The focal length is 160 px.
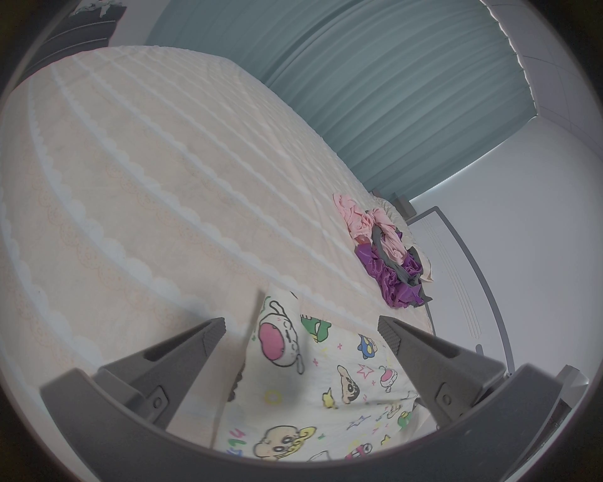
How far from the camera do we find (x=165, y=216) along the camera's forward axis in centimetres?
13.1

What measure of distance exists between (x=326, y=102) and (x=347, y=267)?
1372mm

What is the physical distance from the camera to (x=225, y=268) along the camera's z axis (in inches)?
6.17

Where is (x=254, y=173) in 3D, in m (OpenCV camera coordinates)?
(-0.080, -0.120, 0.267)

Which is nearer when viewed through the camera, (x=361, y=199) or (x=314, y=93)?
(x=361, y=199)

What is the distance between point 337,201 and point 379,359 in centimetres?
41.3

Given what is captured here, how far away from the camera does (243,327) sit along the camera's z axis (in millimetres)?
140

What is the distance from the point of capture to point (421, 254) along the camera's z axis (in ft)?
3.097

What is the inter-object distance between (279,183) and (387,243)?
0.396 m

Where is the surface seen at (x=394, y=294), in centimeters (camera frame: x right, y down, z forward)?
(26.3, 15.0, 40.6)

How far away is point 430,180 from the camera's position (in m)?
1.368

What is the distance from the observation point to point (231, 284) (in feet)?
0.505

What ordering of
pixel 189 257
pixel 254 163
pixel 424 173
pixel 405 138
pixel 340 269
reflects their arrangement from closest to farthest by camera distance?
pixel 189 257 → pixel 254 163 → pixel 340 269 → pixel 405 138 → pixel 424 173

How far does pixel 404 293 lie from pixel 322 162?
0.565 metres

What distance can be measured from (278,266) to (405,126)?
1.617m

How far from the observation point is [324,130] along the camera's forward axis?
48.08 inches

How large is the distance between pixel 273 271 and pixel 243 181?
14.6 cm

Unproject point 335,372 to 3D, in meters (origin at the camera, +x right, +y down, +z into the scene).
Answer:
(0.034, 0.130, 0.132)

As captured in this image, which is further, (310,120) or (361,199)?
(310,120)

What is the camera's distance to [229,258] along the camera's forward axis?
0.165 metres

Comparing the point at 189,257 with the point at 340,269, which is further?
the point at 340,269

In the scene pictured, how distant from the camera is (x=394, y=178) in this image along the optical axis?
144.9cm

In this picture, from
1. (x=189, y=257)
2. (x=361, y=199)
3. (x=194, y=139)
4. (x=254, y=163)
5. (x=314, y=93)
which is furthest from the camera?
(x=314, y=93)
